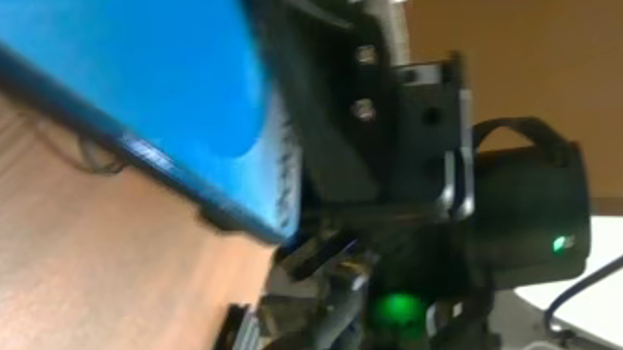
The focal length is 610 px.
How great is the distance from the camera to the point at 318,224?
0.655 feet

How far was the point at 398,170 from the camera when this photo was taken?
197mm

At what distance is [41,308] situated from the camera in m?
0.402

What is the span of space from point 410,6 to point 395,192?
0.660m

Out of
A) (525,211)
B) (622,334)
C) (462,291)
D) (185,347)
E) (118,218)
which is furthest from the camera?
(622,334)

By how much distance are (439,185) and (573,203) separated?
0.093 metres

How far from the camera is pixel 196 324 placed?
617mm

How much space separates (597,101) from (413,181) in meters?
0.725

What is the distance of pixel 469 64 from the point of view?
0.827m

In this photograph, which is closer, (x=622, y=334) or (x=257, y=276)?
(x=257, y=276)

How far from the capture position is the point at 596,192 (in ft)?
2.926

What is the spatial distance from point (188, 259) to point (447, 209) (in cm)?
44.9

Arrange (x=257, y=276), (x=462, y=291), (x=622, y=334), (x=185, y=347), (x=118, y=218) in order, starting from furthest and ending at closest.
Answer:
(x=622, y=334), (x=257, y=276), (x=185, y=347), (x=118, y=218), (x=462, y=291)

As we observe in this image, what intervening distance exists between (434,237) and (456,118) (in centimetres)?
8.7

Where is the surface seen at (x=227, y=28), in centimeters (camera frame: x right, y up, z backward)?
(-1.9, 3.5, -15.0)

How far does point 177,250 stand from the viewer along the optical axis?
58.5 centimetres

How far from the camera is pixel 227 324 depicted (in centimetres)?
69.7

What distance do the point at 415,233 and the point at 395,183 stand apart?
0.279 ft

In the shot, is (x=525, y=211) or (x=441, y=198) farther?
(x=525, y=211)

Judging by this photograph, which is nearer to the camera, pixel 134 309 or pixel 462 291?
pixel 462 291

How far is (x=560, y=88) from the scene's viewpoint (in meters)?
0.812

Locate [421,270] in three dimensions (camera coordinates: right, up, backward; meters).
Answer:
(0.054, -0.047, -0.291)

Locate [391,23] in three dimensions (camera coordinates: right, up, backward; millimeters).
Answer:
(32, 59, -236)
